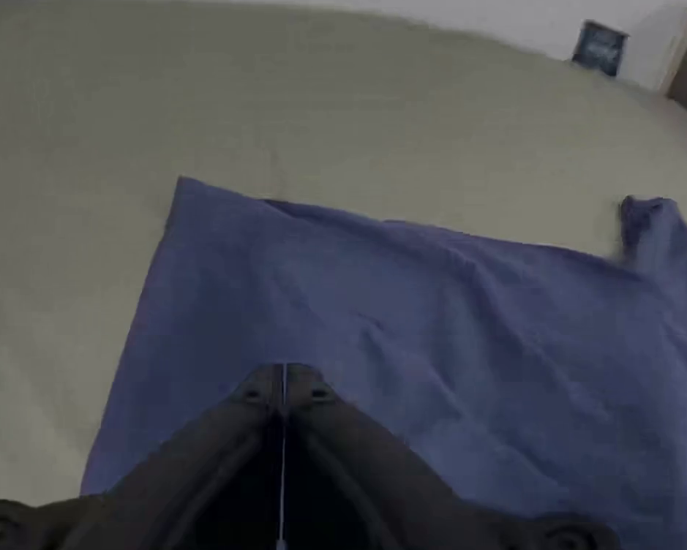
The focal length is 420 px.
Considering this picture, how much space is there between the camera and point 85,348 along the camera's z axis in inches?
8.78

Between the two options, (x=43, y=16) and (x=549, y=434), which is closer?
(x=549, y=434)

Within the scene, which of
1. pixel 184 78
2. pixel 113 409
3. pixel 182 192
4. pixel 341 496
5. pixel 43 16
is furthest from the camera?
pixel 43 16

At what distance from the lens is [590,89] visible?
2.552ft

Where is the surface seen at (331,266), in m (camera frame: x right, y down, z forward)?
(-0.009, -0.006, 0.299)

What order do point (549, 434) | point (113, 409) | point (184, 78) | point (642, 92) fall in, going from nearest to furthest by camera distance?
point (113, 409) < point (549, 434) < point (184, 78) < point (642, 92)

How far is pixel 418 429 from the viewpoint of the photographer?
237 millimetres

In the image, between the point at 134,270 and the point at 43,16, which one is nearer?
the point at 134,270

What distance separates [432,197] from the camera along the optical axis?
1.266 feet

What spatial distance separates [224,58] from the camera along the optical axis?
1.661ft

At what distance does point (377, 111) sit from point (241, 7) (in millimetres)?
468

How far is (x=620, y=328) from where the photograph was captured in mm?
318

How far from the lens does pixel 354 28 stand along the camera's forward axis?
2.329 ft

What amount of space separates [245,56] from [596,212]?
51.3 cm

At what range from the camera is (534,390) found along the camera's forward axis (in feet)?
0.884

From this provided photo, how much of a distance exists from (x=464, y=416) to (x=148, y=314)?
0.210m

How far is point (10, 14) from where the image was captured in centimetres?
52.8

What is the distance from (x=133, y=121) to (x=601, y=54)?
49.03 inches

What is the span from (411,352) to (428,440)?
6.0 centimetres

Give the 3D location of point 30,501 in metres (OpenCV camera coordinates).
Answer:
(-0.159, 0.133, 0.162)

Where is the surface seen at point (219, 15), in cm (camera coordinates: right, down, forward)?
(-22.4, -47.7, 63.9)

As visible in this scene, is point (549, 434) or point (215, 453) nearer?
point (215, 453)

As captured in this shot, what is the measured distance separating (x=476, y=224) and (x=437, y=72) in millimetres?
374
